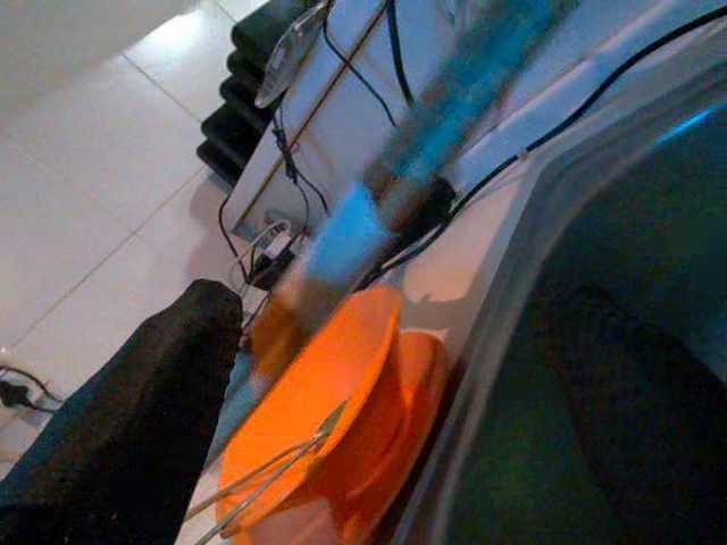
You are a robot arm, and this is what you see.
The depth gap between the utensil seen at (439, 119) and the farther point (691, 44) is 240 millimetres.
The difference in camera distance, point (335, 28) minus point (698, 67), is 139 millimetres.
Between point (683, 28) and point (75, 202), the one lying at greater depth is point (75, 202).
Point (105, 190) has a depth from the camera of 826 millimetres.
From the lens, point (509, 174) is about 454 millimetres away.
Measured point to point, point (75, 202) and the utensil seen at (439, 119) are 894 millimetres apart.
The direct distance between point (691, 44) and point (105, 190) works out to 867 millimetres.
